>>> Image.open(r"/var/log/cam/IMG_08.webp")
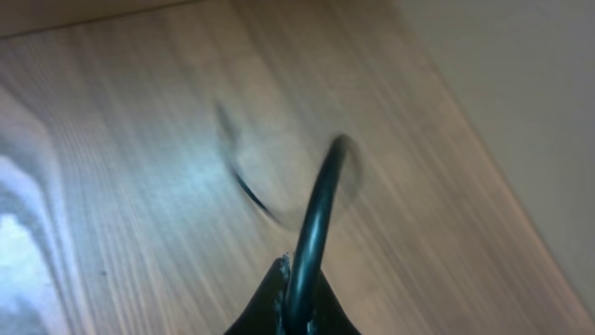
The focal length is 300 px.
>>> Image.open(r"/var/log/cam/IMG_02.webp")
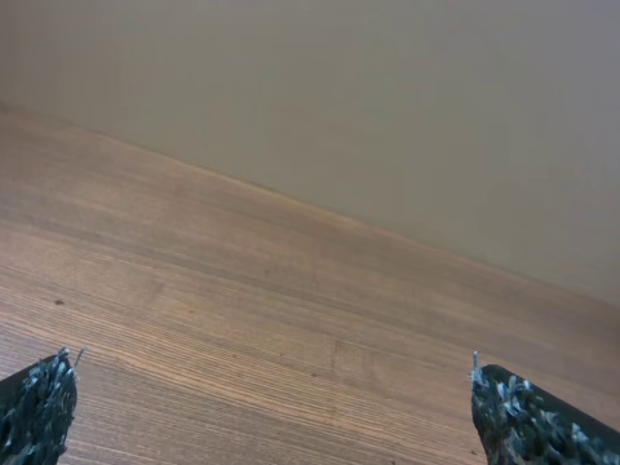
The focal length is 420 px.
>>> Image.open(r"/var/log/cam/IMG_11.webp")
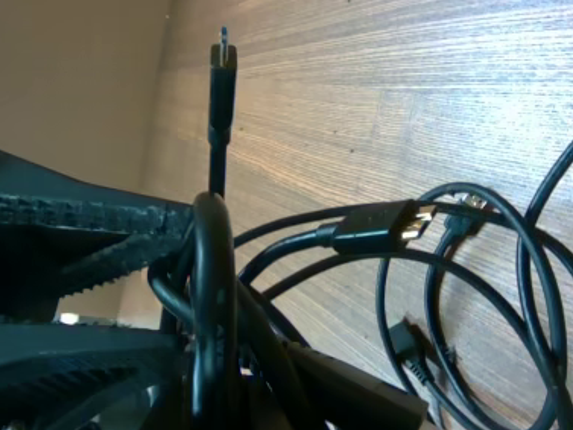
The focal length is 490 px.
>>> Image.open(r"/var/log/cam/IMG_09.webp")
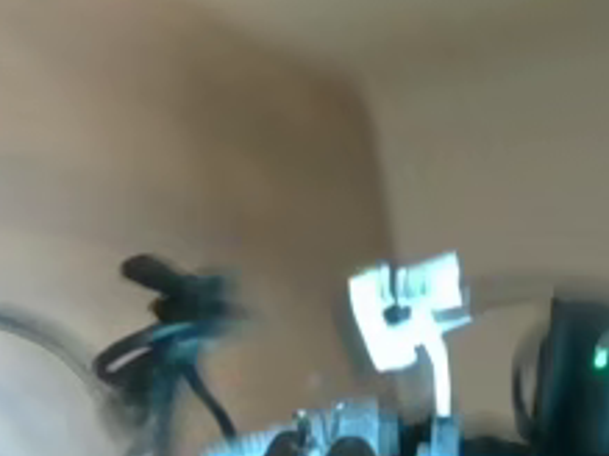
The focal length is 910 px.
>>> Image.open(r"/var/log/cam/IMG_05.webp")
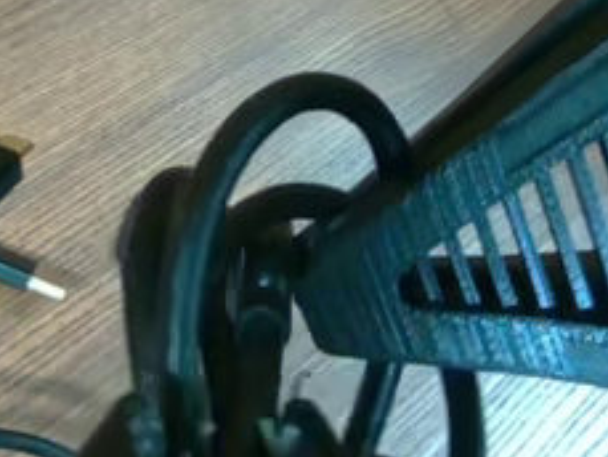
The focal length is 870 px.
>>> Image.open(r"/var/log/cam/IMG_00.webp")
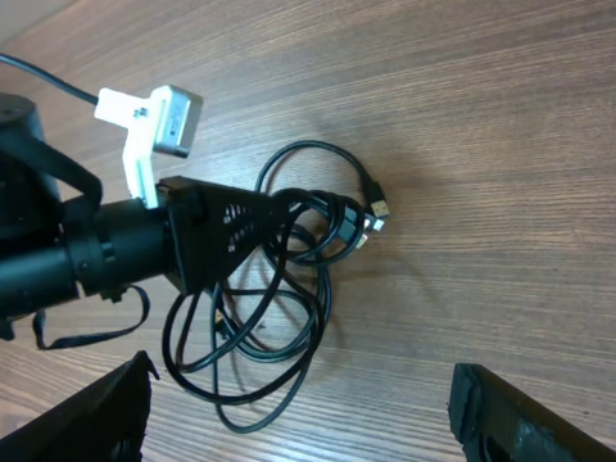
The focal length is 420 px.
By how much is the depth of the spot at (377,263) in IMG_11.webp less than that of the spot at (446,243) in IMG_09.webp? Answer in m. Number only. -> 0.750
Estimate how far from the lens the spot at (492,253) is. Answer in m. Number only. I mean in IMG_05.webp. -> 0.124
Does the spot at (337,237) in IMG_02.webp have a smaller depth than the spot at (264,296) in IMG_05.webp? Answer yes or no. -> no
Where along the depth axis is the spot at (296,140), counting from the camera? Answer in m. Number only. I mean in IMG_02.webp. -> 0.594
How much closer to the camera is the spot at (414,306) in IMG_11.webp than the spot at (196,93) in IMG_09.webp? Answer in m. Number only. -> 0.437
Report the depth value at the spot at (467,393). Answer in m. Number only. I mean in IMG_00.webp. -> 0.090
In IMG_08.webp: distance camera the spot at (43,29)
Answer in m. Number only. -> 0.366
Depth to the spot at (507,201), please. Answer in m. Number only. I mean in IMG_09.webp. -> 1.093
